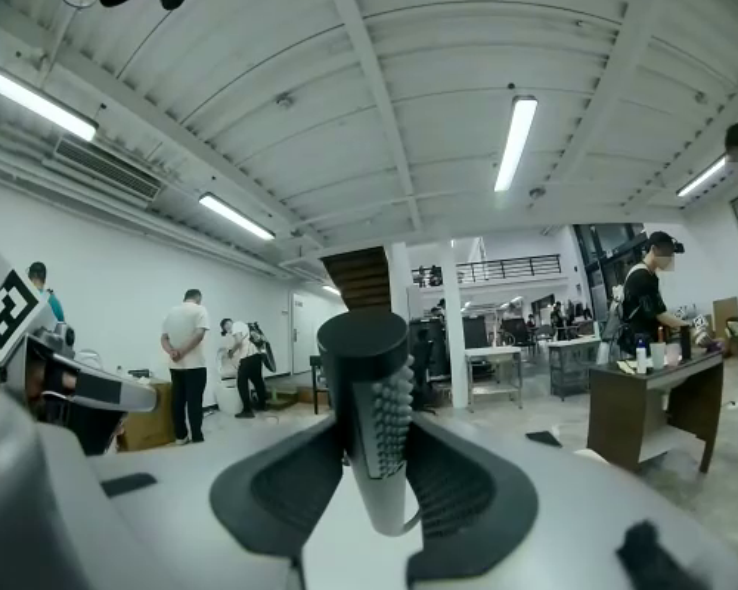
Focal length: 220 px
What's the depth of the spot at (318, 304) in this frame in meters?
=> 6.37 metres
Farther one, the spot at (471, 388) or the spot at (216, 248)?
=> The spot at (216, 248)
I'd like the distance from the camera to the spot at (446, 335). I need it in meters.
=> 3.63 metres
